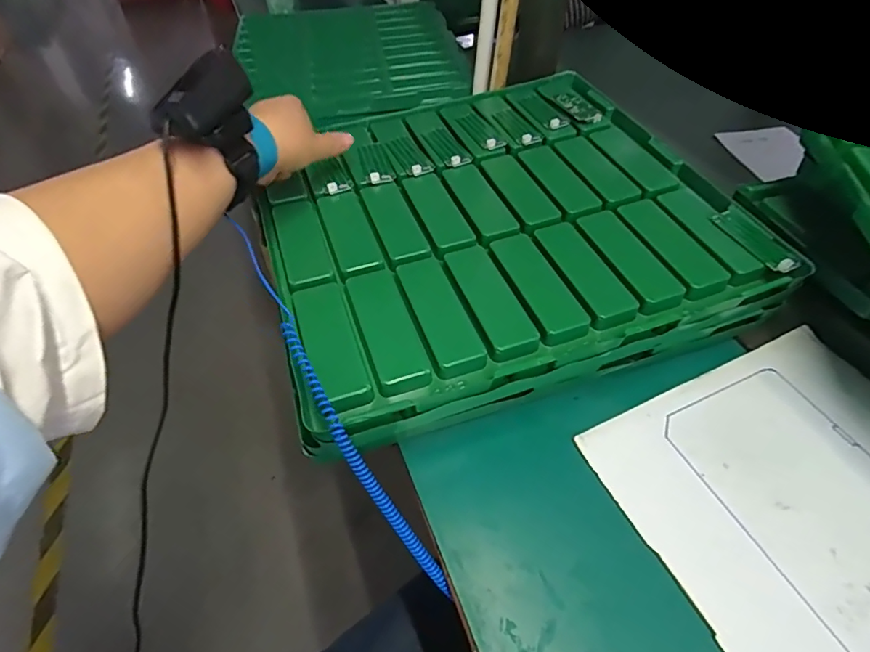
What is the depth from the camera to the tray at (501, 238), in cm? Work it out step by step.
Edge pixels: (328, 399), (798, 252)
Real span across the line of sight ≈ 45.8 cm
Span in pixels = √((798 - 328)² + (399 - 252)²) = 492 px
Focal length ≈ 480 px
Depth = focal length · real span / span in pixels = 480 · 45.8 / 492 = 44.7 cm
